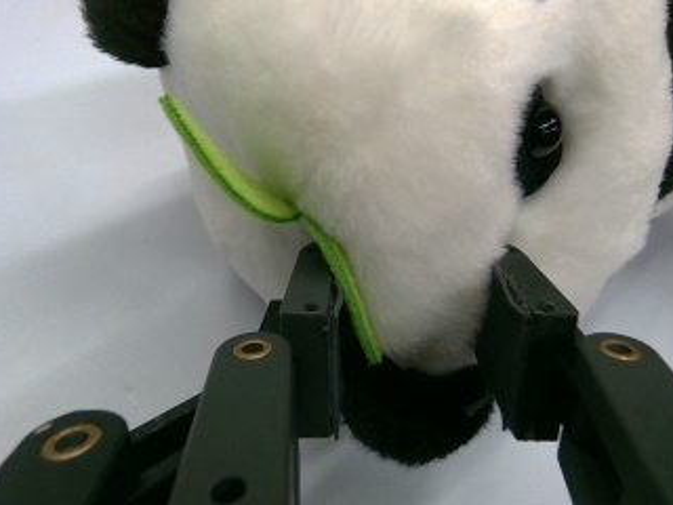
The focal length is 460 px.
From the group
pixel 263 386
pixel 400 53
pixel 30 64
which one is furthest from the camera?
pixel 30 64

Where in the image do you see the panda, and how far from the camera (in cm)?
(427,158), 9.3 cm

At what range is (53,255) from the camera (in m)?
0.141

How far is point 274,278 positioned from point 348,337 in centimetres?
3.3

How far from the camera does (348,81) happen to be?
0.091 metres

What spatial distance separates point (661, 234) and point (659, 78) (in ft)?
0.487

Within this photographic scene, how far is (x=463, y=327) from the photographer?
92 millimetres

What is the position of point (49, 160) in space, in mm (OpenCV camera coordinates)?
(-97, -31, 161)

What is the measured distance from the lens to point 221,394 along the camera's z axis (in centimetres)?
6.1

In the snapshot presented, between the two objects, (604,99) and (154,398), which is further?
(154,398)

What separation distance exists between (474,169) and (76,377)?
0.369ft

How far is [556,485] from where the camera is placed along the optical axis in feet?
0.441

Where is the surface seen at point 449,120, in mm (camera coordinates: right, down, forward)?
(23, -27, 91)

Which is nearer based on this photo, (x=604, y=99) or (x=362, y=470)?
(x=604, y=99)

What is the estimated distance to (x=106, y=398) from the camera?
12.2 centimetres

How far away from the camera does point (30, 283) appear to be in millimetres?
135

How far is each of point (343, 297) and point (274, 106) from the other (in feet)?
0.122

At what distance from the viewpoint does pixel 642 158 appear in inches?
4.25
